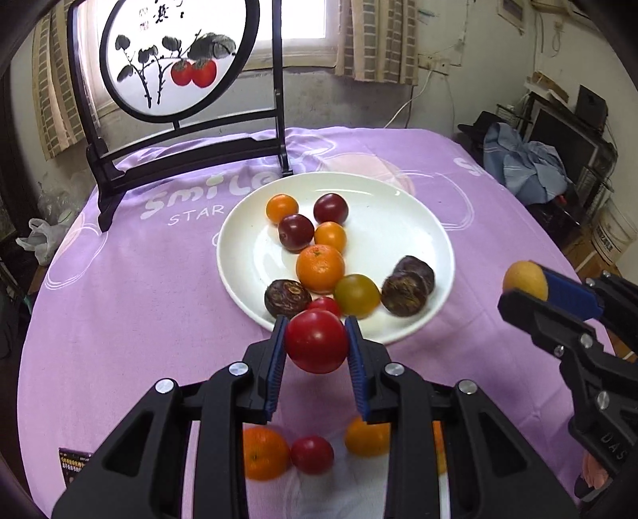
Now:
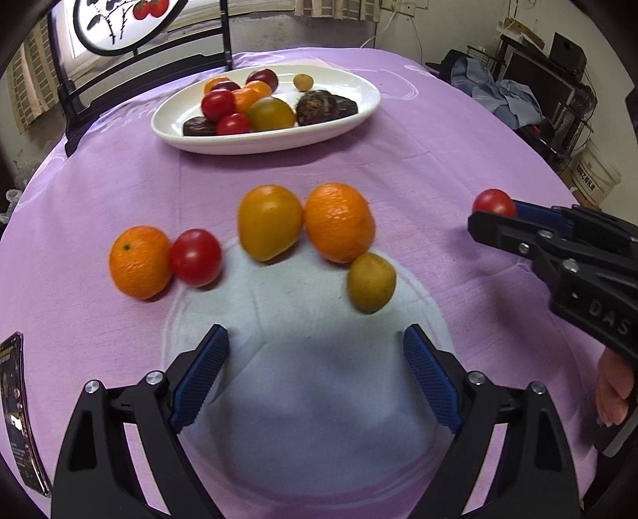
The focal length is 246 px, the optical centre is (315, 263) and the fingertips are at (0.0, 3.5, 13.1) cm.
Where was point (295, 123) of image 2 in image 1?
[380, 305]
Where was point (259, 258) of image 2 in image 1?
[362, 455]
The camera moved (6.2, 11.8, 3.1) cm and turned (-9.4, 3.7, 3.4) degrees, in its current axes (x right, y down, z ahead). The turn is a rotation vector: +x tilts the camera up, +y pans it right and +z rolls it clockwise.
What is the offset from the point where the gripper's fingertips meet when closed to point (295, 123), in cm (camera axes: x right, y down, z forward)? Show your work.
In image 1: (380, 305)
Lens distortion: too large to triangulate
Depth by eye ≈ 19.2 cm
Right of the camera ≈ -1.7 cm
Down from the camera ≈ -12.3 cm
From the fingertips = (right, down, depth) - fingertips = (-1.7, -12.3, 19.2) - (0.0, 3.5, 13.1) = (-1.7, -15.8, 6.1) cm
Between the fingers? no
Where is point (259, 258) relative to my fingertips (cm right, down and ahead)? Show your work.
In image 1: (362, 455)
Lens distortion: too large to triangulate
Depth by eye ≈ 12.8 cm
Right of the camera = (x - centre x) × depth / focal length = (259 - 315) × 12.8 / 246 = -2.9 cm
Down from the camera = (y - centre y) × depth / focal length = (258 - 263) × 12.8 / 246 = -0.3 cm
From the fingertips = (right, down, depth) - fingertips = (-2.9, -0.3, 12.8) - (0.0, 3.5, 13.1) = (-2.9, -3.8, -0.3) cm
Between the fingers? no
